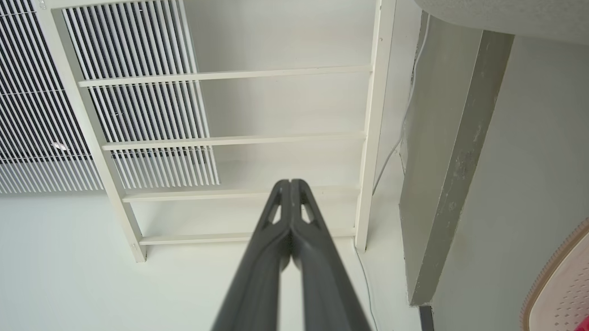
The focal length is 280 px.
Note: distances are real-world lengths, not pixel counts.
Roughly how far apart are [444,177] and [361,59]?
1.528 ft

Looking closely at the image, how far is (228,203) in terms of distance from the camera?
41.96 inches

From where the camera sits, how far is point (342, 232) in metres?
1.012

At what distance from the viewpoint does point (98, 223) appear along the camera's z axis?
1.070 meters

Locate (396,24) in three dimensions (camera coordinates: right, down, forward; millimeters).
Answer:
(310, -430, 846)

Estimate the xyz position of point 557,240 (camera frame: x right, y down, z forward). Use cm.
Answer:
(47.4, 13.6, 50.1)

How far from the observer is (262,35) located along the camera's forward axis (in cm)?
89.0

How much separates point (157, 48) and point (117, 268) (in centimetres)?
82.6

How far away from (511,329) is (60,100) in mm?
1427

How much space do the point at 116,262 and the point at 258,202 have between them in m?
0.591

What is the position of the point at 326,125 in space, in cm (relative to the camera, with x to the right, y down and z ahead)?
(12.1, -15.1, 106.0)

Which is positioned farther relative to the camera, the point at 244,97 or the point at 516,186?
the point at 244,97

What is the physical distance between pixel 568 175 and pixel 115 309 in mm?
1329

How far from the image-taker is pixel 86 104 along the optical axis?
0.750 m

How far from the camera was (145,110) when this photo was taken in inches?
31.39

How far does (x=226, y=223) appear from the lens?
3.431ft

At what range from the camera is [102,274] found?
1.009 metres

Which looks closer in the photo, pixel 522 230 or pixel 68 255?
pixel 522 230

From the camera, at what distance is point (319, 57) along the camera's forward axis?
0.932m

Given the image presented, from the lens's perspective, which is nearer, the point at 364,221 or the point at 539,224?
the point at 539,224

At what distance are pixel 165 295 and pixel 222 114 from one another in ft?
2.295
